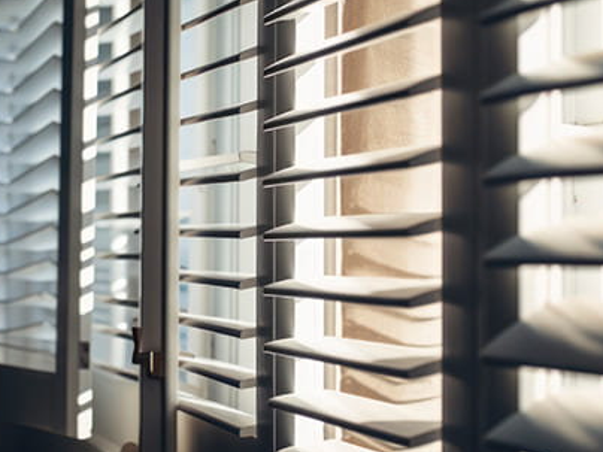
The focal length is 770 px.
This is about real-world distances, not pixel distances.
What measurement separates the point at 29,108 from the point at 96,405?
592 millimetres

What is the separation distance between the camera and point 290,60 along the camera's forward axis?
80 centimetres

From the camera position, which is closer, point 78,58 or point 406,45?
point 406,45

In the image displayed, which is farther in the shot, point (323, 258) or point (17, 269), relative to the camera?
point (17, 269)

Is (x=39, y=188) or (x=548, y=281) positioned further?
(x=39, y=188)

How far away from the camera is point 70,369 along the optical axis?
1.27 m

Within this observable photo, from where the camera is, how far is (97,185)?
4.45 ft

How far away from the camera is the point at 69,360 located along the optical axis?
4.16ft

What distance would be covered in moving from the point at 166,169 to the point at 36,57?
760 mm

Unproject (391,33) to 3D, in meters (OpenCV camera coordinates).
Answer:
(0.08, -0.16, 0.66)

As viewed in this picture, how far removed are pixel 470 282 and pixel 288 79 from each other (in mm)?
372

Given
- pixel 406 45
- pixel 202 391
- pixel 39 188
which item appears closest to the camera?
pixel 406 45

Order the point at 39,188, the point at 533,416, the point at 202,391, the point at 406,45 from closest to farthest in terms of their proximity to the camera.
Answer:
the point at 533,416 → the point at 406,45 → the point at 202,391 → the point at 39,188

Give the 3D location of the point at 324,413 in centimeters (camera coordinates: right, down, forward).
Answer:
(2, 17, 71)

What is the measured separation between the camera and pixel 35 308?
157 centimetres

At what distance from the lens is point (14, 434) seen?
6.23ft

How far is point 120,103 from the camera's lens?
126 cm

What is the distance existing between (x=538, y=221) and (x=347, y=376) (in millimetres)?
384

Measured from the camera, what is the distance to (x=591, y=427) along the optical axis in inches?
19.5

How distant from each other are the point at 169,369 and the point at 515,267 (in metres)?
0.51

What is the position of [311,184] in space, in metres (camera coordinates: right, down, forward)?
(0.01, -0.05, 0.89)

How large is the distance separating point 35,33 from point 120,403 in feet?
2.56

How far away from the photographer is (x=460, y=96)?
0.62 metres
